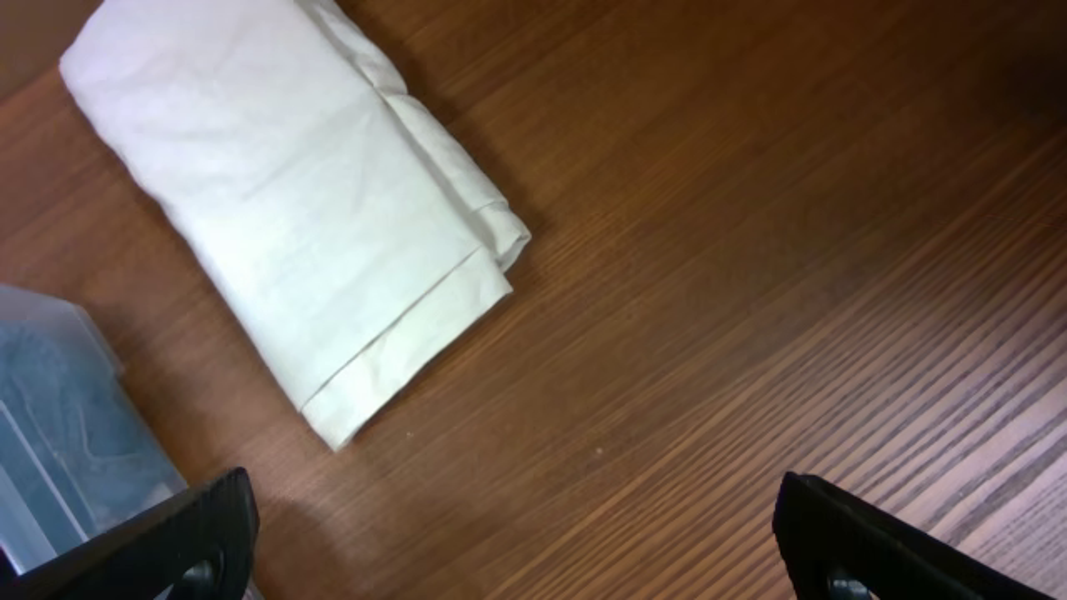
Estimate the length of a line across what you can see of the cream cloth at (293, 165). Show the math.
Actual size ≈ 17.4 cm
Edge pixels: (191, 249), (401, 78)
Apparent size = √((401 - 191)² + (249 - 78)²) = 271 px
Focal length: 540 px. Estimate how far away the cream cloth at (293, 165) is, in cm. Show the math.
Distance = focal length · actual size / apparent size = 540 · 17.4 / 271 = 34.7 cm
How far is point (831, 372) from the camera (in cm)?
33.0
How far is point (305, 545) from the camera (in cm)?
34.2
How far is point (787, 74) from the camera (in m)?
0.36
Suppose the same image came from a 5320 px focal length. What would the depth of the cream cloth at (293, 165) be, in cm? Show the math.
Distance = focal length · actual size / apparent size = 5320 · 17.4 / 271 = 341.6 cm
